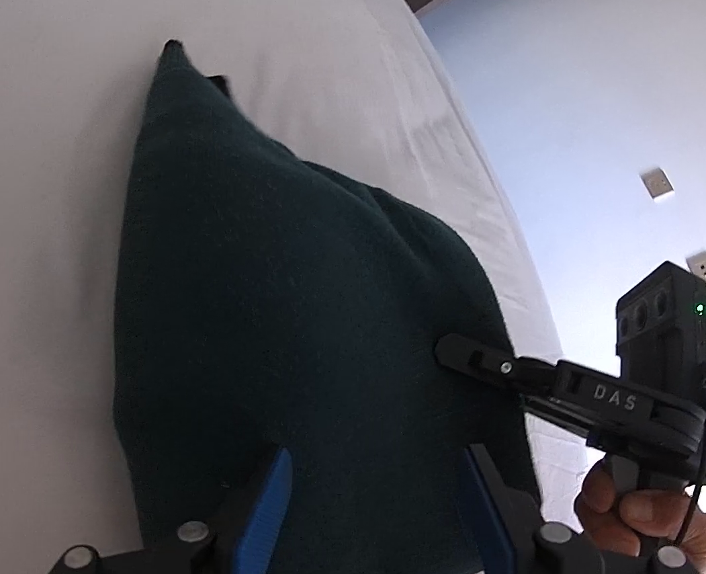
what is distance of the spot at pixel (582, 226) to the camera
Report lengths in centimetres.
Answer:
Its depth is about 124.5 cm.
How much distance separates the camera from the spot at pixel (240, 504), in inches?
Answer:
I'd estimate 3.1 in.
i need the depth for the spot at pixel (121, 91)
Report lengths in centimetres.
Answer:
It's 20.1 cm away.
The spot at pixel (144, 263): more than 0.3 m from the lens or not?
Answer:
no
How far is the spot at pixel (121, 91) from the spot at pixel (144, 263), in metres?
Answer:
I get 0.150 m.
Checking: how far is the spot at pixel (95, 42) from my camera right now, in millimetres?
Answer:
It's about 195 mm away.
